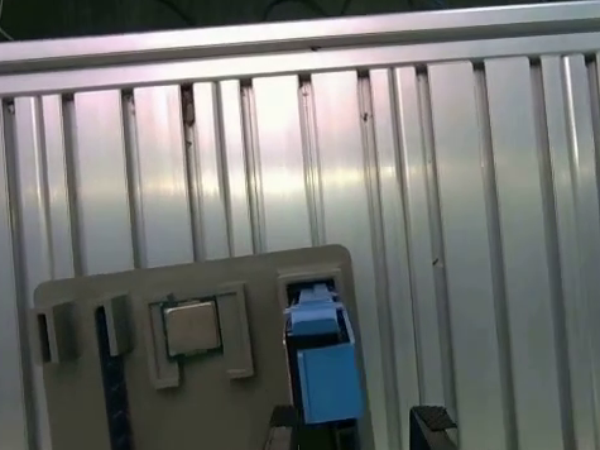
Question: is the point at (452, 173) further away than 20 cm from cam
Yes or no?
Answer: yes

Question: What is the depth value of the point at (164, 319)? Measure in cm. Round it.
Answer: 32

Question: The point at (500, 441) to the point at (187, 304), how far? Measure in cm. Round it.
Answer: 23

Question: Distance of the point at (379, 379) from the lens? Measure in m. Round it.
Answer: 0.33

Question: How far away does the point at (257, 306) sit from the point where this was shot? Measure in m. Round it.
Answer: 0.33

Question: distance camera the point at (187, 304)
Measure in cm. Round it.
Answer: 32

